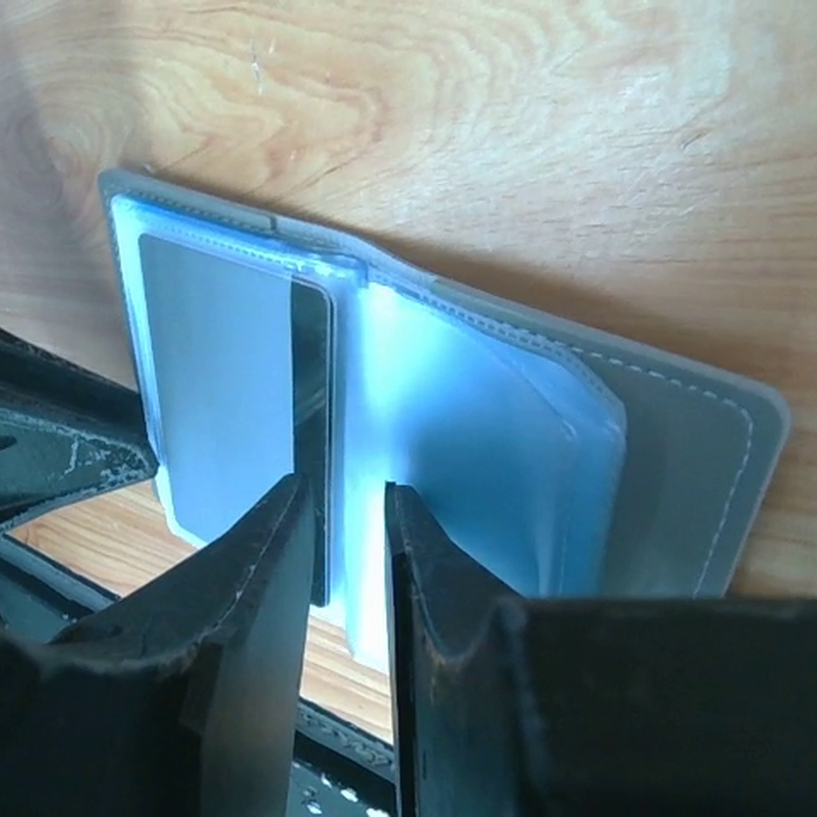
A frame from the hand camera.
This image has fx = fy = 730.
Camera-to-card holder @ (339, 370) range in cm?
roughly 14.3 centimeters
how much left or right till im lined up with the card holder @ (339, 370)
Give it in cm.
left by 0.1 centimeters
